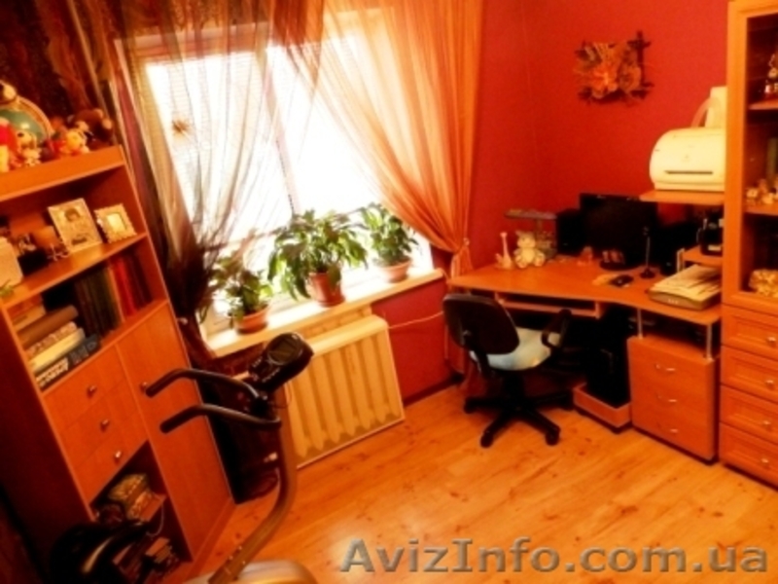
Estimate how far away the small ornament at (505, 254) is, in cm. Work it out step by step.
Opposite edges: (501, 231), (509, 269)
True size ≈ 24.3 cm
Size in pixels = √((509 − 501)² + (269 − 231)²) = 39 px
Focal length ≈ 560 px
Distance = focal length × true size / size in pixels = 560 × 24.3 / 39 = 348.9 cm
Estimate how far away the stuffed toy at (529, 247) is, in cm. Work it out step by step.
Opposite edges: (525, 231), (525, 268)
True size ≈ 23.2 cm
Size in pixels = 268 − 231 = 37 px
Distance = focal length × true size / size in pixels = 560 × 23.2 / 37 = 351.1 cm
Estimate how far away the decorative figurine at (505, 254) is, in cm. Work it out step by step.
Opposite edges: (501, 232), (508, 269)
True size ≈ 24.0 cm
Size in pixels = √((508 − 501)² + (269 − 232)²) = 38 px
Distance = focal length × true size / size in pixels = 560 × 24.0 / 38 = 353.7 cm
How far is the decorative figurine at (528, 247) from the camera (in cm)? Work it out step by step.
Opposite edges: (524, 231), (524, 268)
True size ≈ 23.3 cm
Size in pixels = 268 − 231 = 37 px
Distance = focal length × true size / size in pixels = 560 × 23.3 / 37 = 352.6 cm
